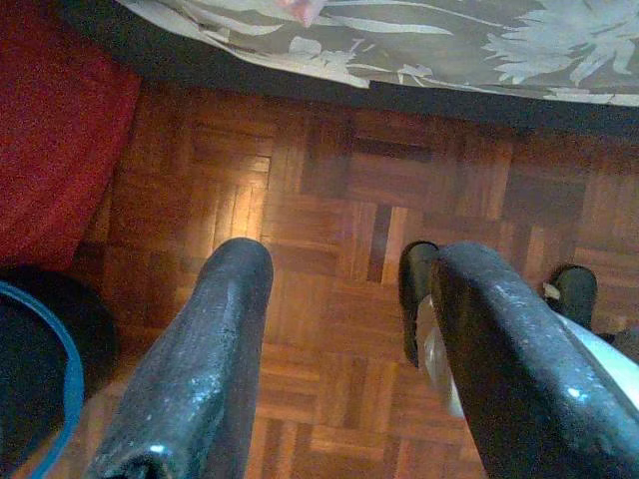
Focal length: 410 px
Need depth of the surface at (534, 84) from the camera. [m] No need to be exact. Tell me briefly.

Around 0.41 m.

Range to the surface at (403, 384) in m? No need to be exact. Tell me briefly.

Estimated at 0.69 m.

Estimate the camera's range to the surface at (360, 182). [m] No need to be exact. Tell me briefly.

It's about 0.66 m away.

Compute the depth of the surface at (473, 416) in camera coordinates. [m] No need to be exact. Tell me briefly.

The depth is 0.08 m.

